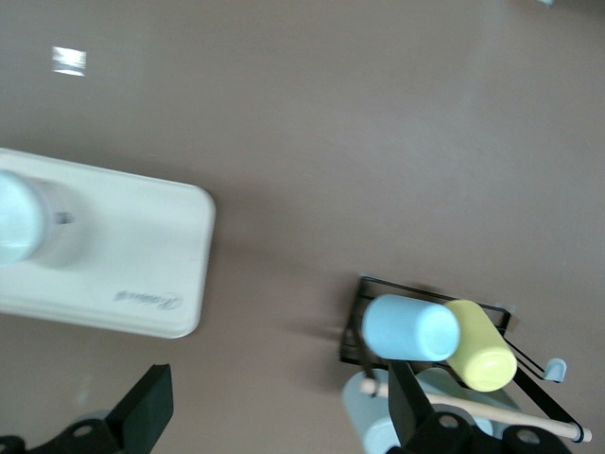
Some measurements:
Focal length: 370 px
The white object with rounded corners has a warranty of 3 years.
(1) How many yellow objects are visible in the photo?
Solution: One
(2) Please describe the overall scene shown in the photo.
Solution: A smooth greyish-brown surface is seen from above, with a white, rounded rectangular object on the left supporting a pale blue item. At the lower right, a black wire rack with a wooden rod holds blue and yellow cups. Black gripper parts appear along the bottom edge.
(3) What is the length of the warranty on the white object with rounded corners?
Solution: 3 years
(4) Please report the distance between the lens and the light blue cup located at column 411, row 326. In cm, please. Format: JSON
Solution: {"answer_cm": 36.9}
(5) What distance separates the cream tray located at column 143, row 265 from the camera? In cm, please. Format: JSON
Solution: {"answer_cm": 50.7}
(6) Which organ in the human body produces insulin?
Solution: The pancreas
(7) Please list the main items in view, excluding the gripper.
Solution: White rectangular object, black wire rack, blue and yellow cups, wooden rod
